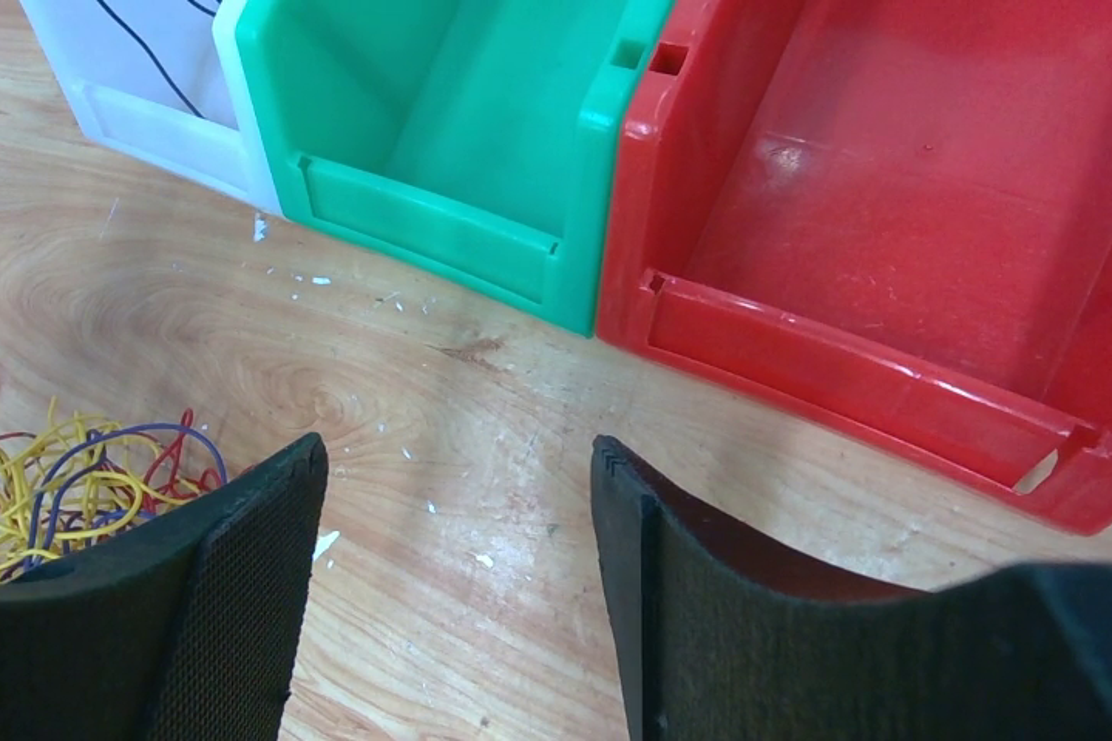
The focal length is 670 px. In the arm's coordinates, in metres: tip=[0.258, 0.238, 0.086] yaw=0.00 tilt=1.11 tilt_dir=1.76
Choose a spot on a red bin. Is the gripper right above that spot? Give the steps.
Red bin: pixel (905, 216)
Going straight down, the gripper lands at: (553, 470)
Gap right in the image: about 0.108 m
Gap up in the image: about 0.070 m
Image right, in the arm's axes = (cos(yaw), sin(yaw)) = (cos(0.00), sin(0.00)) = (1.000, 0.000)
Image up, in the arm's axes = (-sin(yaw), cos(yaw)) = (0.000, 1.000)
Move = gap right * image right + gap up * image up = 0.108 * (1.000, 0.000) + 0.070 * (0.000, 1.000) = (0.108, 0.070) m
Goal = tip + move = (0.258, 0.238) + (0.108, 0.070) = (0.366, 0.308) m
Distance to move = sqrt(0.108^2 + 0.070^2) = 0.129 m
Lined up (within 0.02 m)? 0.129 >= 0.02, so no
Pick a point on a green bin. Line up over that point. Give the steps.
Green bin: pixel (456, 139)
Going straight down, the gripper lands at: (553, 470)
Gap right in the image: about -0.032 m
Gap up in the image: about 0.123 m
Image right, in the arm's axes = (cos(yaw), sin(yaw)) = (cos(0.00), sin(0.00)) = (1.000, 0.000)
Image up, in the arm's axes = (-sin(yaw), cos(yaw)) = (0.000, 1.000)
Move = gap right * image right + gap up * image up = -0.032 * (1.000, 0.000) + 0.123 * (0.000, 1.000) = (-0.032, 0.123) m
Goal = tip + move = (0.258, 0.238) + (-0.032, 0.123) = (0.226, 0.361) m
Distance to move = sqrt((-0.032)^2 + 0.123^2) = 0.127 m
Already lined up (within 0.02 m)? 0.127 >= 0.02, so no
